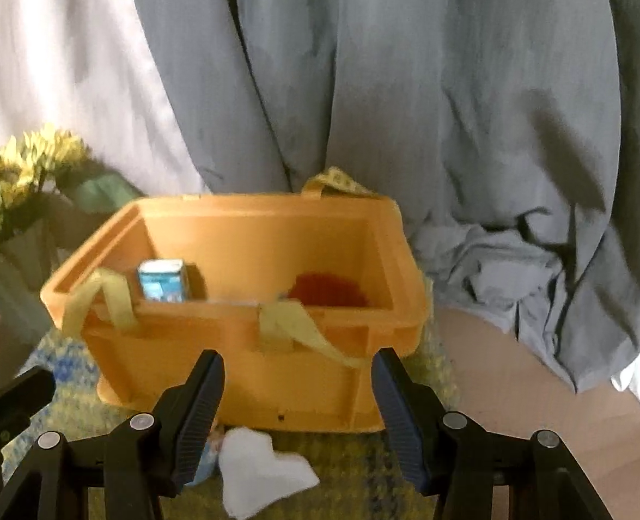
front-most of pixel 84,292, pixel 452,264: pixel 84,292
straight-line distance pixel 256,124 to pixel 452,264: 12.0 inches
3D distance between pixel 480,109 and pixel 117,25: 18.1 inches
distance between pixel 84,292 and pixel 575,378: 19.2 inches
pixel 117,25 z distance from camera: 11.8 inches
estimated depth of pixel 480,109: 12.2 inches
